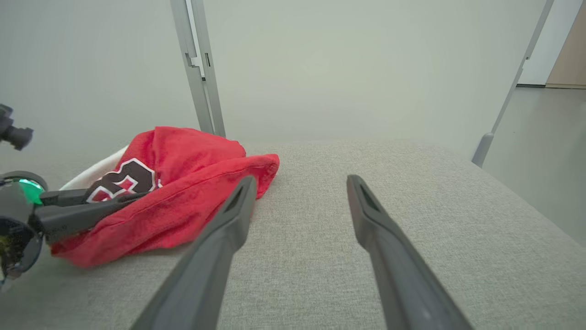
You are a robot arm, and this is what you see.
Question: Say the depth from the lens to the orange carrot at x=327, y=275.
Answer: I don't see any orange carrot in this image.

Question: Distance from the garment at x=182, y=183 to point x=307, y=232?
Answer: 13.6 centimetres

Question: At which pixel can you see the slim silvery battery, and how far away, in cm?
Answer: I don't see any slim silvery battery in this image.

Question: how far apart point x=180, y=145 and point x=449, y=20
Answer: 76.2 centimetres

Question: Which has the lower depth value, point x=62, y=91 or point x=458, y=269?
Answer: point x=458, y=269

